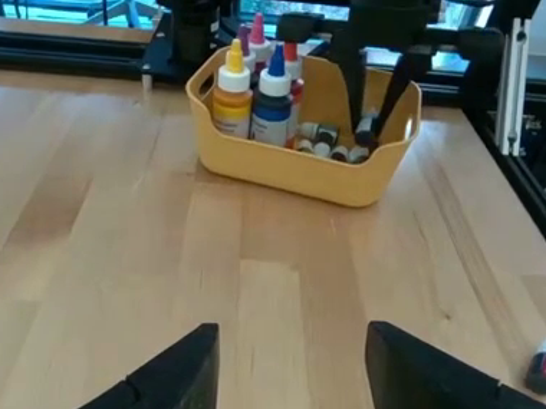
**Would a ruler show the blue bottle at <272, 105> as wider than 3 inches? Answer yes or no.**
no

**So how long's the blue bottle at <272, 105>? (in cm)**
about 8.2 centimetres

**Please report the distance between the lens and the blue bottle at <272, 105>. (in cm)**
about 41.0 centimetres

